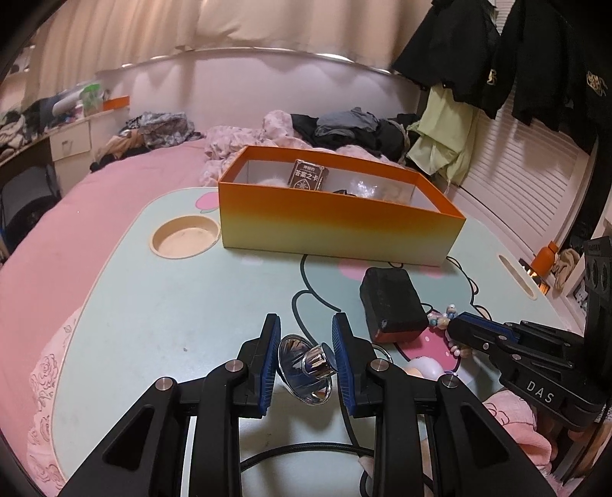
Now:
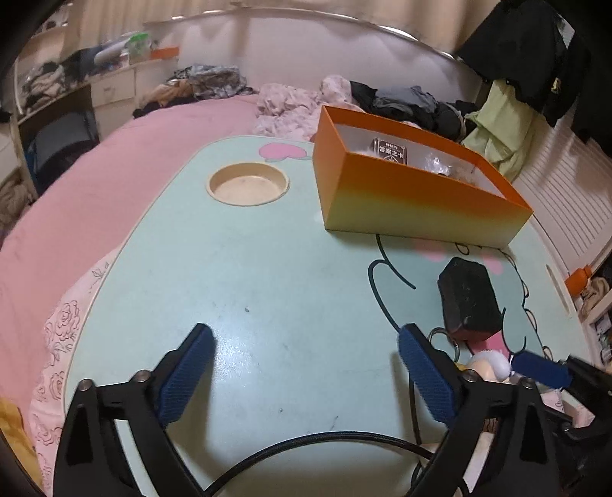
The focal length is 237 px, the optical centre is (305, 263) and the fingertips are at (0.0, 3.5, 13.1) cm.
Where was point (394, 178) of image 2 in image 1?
[301, 206]
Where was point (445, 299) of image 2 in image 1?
[366, 310]
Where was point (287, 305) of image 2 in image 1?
[219, 340]
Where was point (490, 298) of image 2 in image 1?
[411, 297]
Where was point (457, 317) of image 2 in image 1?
[375, 322]
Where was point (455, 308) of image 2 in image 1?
[372, 314]
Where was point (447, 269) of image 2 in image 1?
[364, 280]
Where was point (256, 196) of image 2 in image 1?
[193, 247]
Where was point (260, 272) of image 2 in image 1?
[195, 315]
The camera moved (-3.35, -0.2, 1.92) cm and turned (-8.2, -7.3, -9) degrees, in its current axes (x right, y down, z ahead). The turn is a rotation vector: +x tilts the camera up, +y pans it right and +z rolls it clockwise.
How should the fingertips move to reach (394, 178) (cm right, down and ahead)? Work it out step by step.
Match in image 1: (301, 206)
Lens distortion: too large to triangulate
Estimated depth ≈ 14.5 cm
Right of the camera ≈ 6.0 cm
Down from the camera ≈ -5.7 cm
From the fingertips = (right, down, depth) - fingertips = (6.0, -5.7, 14.5) - (0.0, 3.5, 13.1) = (6.0, -9.2, 1.4) cm
Is that point where the fingertips would close? no
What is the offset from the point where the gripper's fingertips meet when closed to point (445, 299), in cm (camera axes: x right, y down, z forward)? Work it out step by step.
Match in image 1: (366, 310)
Lens distortion: too large to triangulate
Estimated depth ≈ 14.3 cm
Right of the camera ≈ 9.8 cm
Down from the camera ≈ 2.6 cm
From the fingertips = (right, down, depth) - fingertips = (9.8, 2.6, 14.3) - (0.0, 3.5, 13.1) = (9.8, -0.9, 1.2) cm
Is that point where the fingertips would close? no
